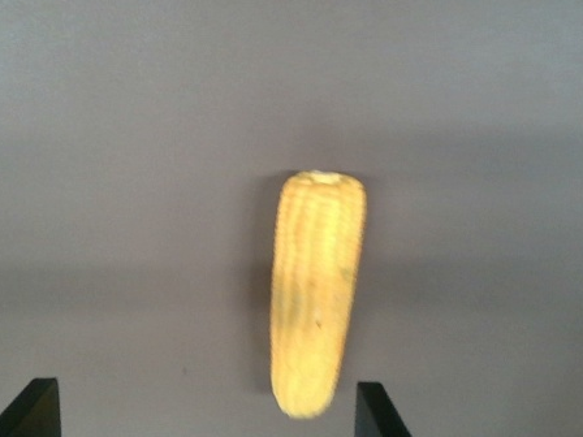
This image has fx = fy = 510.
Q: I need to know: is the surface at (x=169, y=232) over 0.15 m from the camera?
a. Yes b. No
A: a
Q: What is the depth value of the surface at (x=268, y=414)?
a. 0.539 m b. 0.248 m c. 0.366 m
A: c
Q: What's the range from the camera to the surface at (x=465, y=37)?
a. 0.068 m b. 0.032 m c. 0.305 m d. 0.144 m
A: c
